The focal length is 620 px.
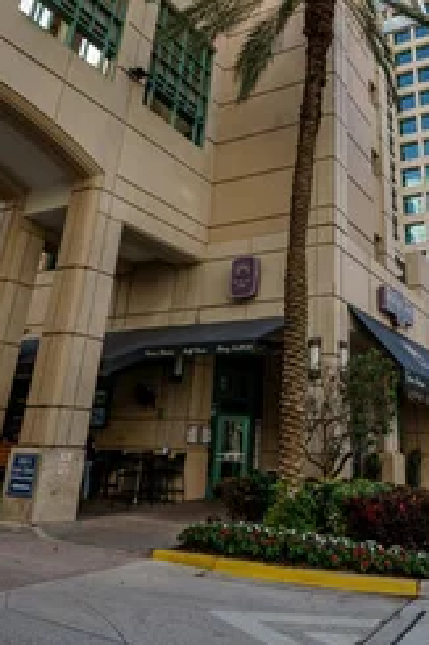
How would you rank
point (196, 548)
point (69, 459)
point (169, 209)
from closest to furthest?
point (196, 548) → point (69, 459) → point (169, 209)

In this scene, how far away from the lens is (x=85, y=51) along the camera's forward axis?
16.6m

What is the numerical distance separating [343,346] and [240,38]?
1270 centimetres

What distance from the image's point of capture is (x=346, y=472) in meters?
16.5

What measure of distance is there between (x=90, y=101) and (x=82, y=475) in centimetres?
972

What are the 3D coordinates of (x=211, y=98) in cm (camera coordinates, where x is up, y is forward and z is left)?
(820, 2129, 9)

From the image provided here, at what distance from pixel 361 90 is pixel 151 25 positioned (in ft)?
26.2

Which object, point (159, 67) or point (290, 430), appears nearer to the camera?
point (290, 430)

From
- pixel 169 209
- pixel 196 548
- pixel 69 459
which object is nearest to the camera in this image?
pixel 196 548

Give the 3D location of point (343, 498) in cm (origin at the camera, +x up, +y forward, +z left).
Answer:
(-295, 1153, -236)

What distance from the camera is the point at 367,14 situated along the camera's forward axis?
52.5 feet

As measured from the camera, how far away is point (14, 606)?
8.25 metres

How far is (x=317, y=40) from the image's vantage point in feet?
46.2

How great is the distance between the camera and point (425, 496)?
34.7ft

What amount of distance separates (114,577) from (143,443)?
10221 millimetres

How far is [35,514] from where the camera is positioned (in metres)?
15.0

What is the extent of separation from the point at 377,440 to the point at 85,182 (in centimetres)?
997

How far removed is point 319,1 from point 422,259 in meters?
13.2

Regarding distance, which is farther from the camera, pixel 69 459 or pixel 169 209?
pixel 169 209

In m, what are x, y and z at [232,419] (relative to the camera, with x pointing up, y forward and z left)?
(-2.68, 19.80, -0.69)

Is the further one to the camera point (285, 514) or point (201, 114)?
point (201, 114)

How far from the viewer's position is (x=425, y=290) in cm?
2475

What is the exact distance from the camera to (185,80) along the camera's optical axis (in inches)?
798
